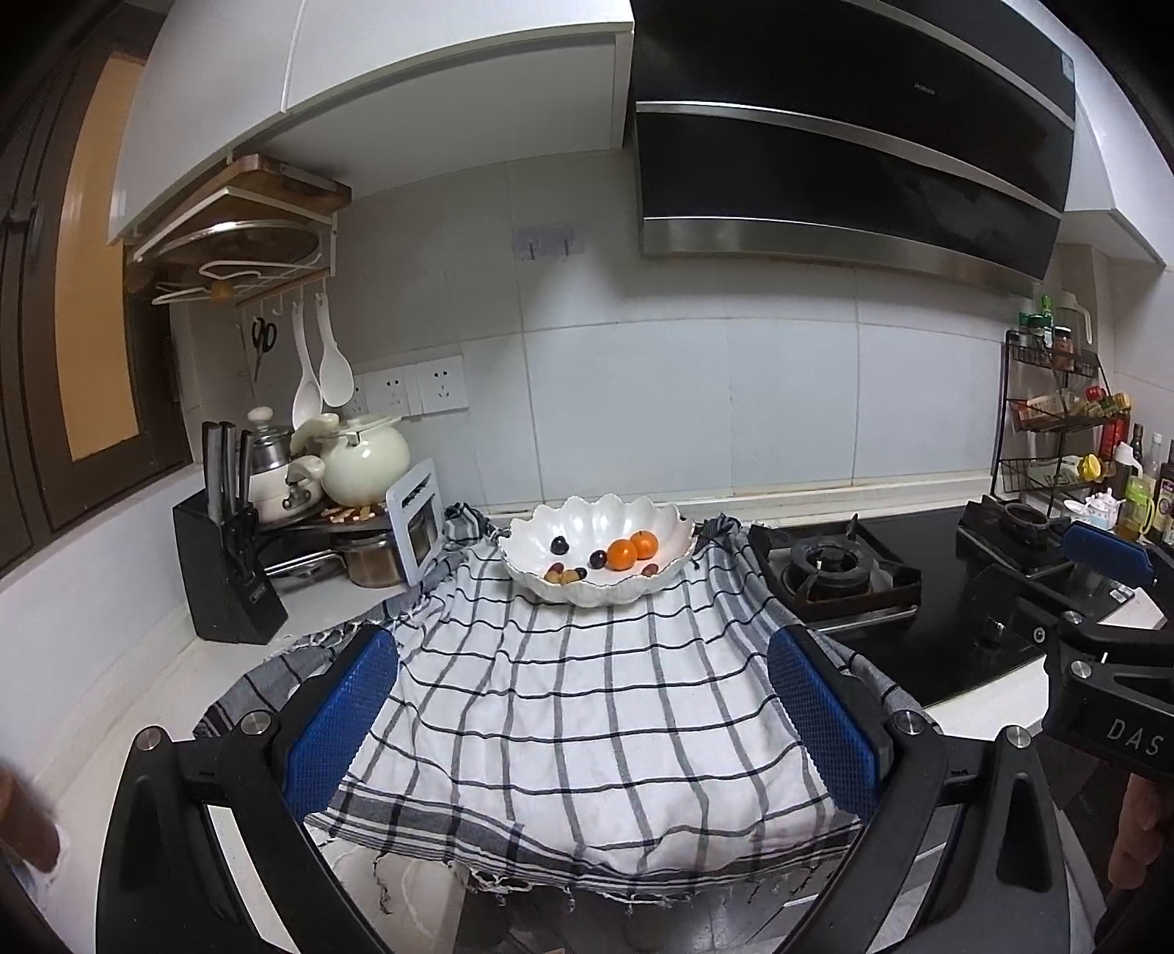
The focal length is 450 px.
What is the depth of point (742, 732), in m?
0.362
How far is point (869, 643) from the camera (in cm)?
42.9
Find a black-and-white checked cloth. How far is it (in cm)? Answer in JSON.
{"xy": [609, 750], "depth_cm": 36.5}
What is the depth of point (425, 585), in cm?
63.2
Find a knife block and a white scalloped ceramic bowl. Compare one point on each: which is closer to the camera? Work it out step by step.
Knife block: pixel (234, 604), depth ≈ 49.5 cm
White scalloped ceramic bowl: pixel (588, 528), depth ≈ 75.6 cm
Depths: 49.5 < 75.6
Answer: knife block
